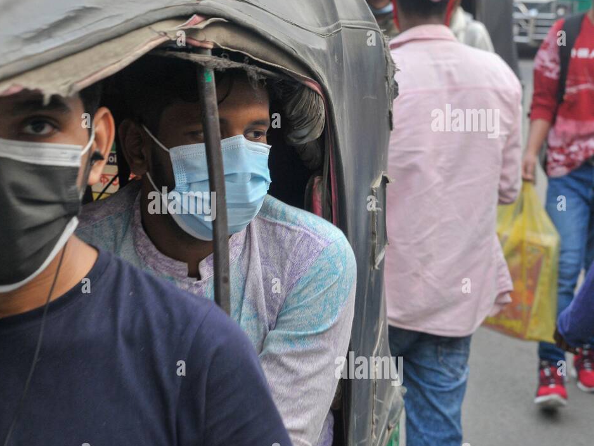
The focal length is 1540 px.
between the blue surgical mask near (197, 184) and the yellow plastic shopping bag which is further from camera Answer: the yellow plastic shopping bag
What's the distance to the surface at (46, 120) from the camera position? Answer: 1.49 m
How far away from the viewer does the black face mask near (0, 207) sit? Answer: 1.44 m
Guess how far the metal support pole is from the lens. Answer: 1.67 m
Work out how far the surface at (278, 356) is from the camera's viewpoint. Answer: 1.90 m
